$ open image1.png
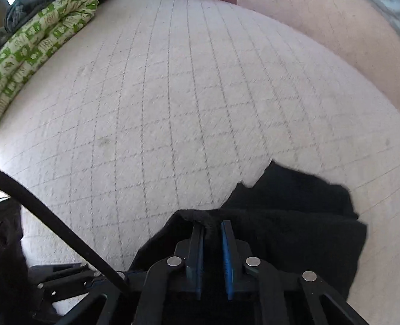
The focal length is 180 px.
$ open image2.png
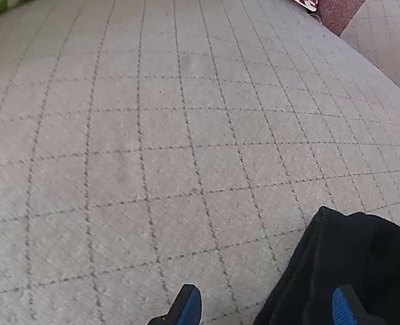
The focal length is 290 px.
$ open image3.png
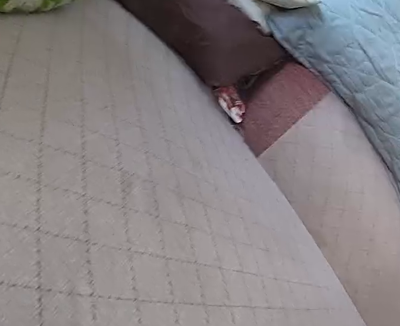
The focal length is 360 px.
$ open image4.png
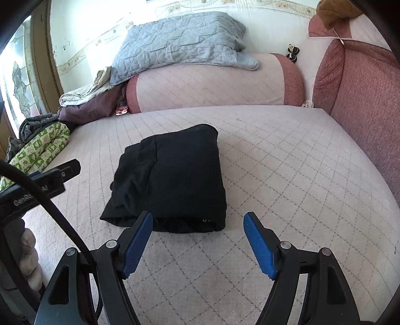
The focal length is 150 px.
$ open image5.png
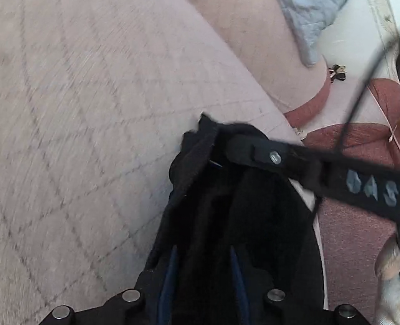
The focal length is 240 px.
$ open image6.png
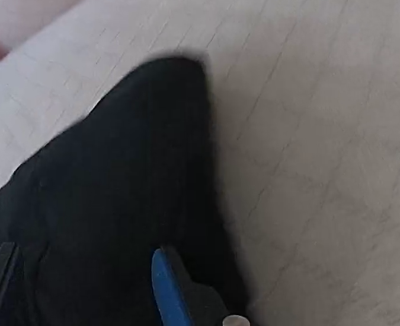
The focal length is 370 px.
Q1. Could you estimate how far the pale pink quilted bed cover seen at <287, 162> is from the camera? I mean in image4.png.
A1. 25.5 cm

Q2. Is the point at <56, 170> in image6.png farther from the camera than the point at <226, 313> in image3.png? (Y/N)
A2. N

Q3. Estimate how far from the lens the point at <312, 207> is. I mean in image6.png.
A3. 17.8 cm

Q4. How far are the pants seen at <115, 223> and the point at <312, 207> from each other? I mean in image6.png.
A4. 9.7 cm

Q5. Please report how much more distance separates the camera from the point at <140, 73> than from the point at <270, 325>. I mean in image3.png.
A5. 13.3 cm

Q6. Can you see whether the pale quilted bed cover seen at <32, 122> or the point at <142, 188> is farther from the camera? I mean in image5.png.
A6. The point at <142, 188>

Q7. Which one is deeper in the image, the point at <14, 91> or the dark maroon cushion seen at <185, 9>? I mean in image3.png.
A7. The dark maroon cushion seen at <185, 9>

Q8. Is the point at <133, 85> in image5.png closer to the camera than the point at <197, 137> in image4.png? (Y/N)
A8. Y

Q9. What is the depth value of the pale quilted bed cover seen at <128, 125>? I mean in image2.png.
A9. 18.7 cm

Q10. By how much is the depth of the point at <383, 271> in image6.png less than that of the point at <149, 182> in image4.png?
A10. 5.2 cm

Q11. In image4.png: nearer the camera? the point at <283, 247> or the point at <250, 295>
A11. The point at <283, 247>

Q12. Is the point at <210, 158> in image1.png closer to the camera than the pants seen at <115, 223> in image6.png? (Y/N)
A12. N

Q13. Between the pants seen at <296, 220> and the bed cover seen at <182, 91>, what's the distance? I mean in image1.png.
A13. 19.9 cm

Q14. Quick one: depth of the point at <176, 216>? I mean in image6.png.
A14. 16.4 cm

